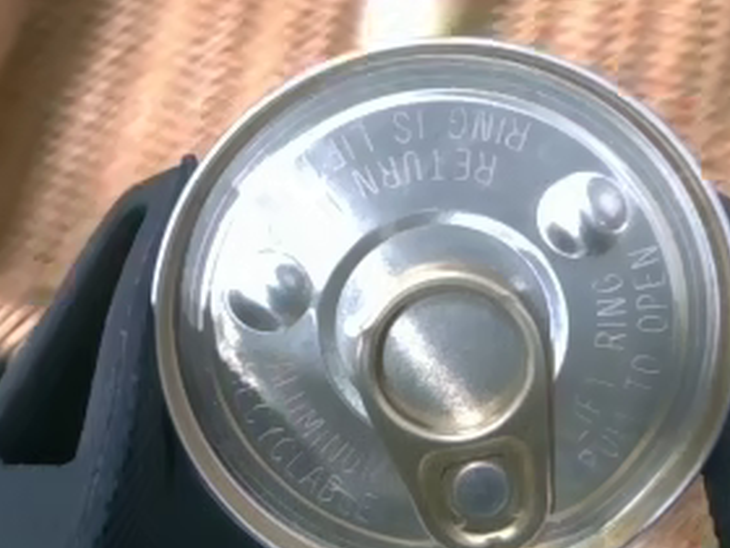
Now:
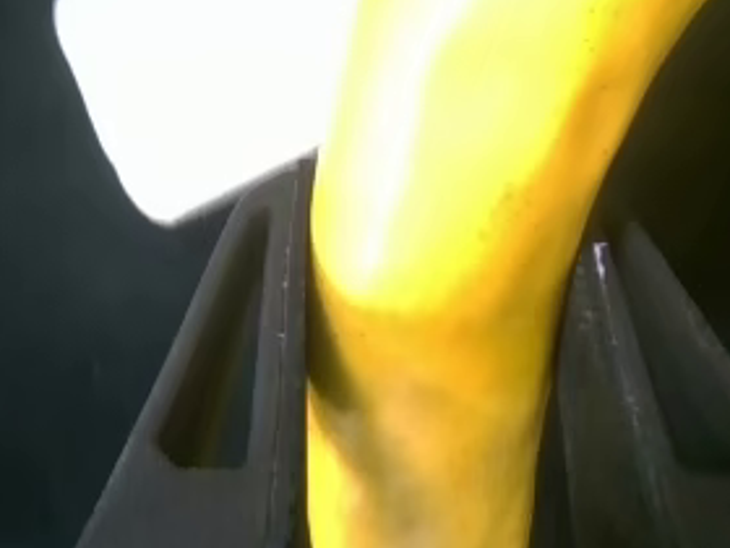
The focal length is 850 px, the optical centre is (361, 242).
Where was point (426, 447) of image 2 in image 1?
out of view
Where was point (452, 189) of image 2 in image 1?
out of view
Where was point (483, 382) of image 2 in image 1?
out of view
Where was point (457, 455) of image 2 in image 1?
out of view
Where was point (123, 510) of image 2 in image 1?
on the gripper
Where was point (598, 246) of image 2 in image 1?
on the gripper
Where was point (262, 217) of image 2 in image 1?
on the gripper
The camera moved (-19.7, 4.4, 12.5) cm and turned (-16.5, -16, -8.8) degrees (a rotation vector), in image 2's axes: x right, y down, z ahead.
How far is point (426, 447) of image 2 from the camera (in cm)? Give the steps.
Match in image 1: out of view, so can't triangulate
Depth: about 10.6 cm
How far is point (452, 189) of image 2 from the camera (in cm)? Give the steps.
Match in image 1: out of view, so can't triangulate
Depth: about 9.0 cm
